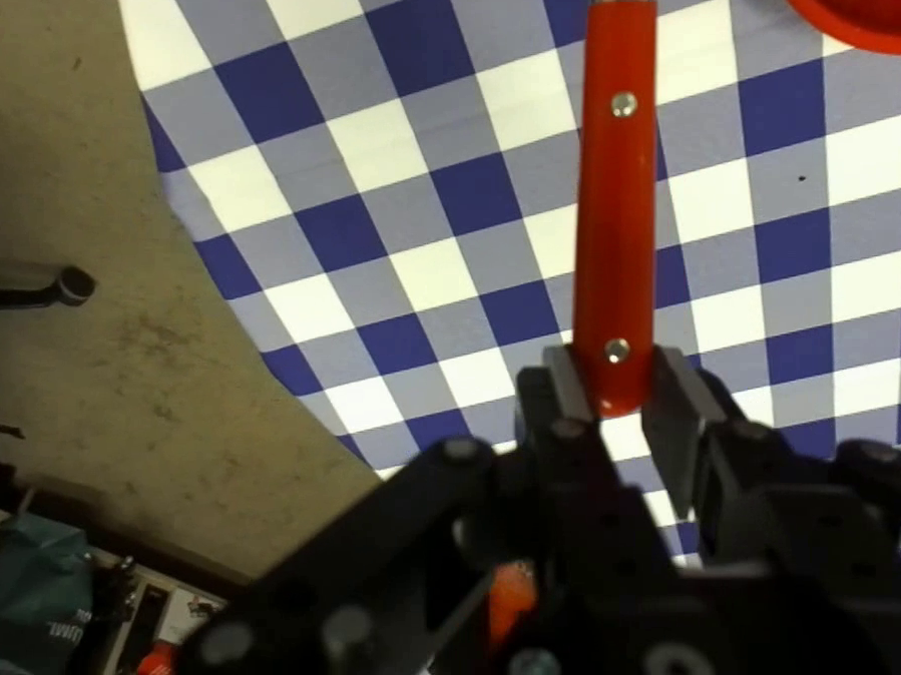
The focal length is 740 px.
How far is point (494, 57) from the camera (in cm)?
36.3
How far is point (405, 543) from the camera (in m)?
0.099
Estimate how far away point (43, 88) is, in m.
1.162
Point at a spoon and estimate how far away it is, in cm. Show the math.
Position in the image: (617, 183)
Endpoints: (578, 184), (655, 186)
Size in the image = √((655 − 578)² + (186 − 184)²) = 77 px
True size ≈ 1.5 cm
Depth = focal length × true size / size in the image = 740 × 1.5 / 77 = 14.4 cm
